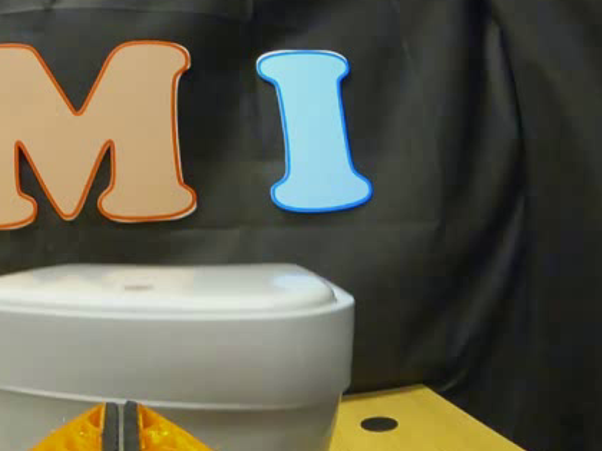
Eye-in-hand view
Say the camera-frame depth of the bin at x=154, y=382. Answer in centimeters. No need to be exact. 17 centimeters
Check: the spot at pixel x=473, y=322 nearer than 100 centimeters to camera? yes
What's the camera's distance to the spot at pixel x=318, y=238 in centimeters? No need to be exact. 73 centimeters
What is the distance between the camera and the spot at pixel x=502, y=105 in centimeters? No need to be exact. 83 centimeters
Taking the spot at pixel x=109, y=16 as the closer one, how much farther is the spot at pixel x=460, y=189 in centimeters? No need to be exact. 21 centimeters
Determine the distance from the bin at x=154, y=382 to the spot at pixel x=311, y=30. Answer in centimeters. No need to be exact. 73 centimeters
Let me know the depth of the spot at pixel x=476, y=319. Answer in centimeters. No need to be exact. 82 centimeters
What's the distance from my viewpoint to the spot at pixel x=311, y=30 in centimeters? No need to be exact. 74 centimeters
